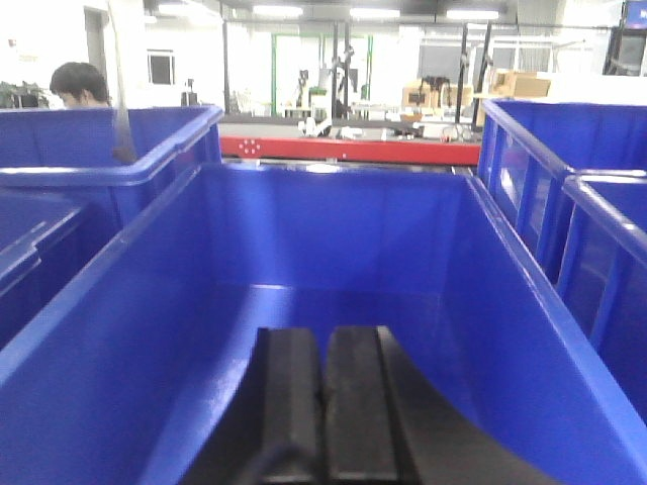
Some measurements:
Input: Let me know the depth of pixel 357,384.
1) 92 mm
2) 130 mm
3) 183 mm
4) 257 mm
Output: 1)
Input: hey which is further back, pixel 526,468 or pixel 555,295
1) pixel 526,468
2) pixel 555,295
Output: 2)
Input: distance camera pixel 57,264
1) 475 mm
2) 3992 mm
3) 965 mm
4) 1963 mm
Output: 1)
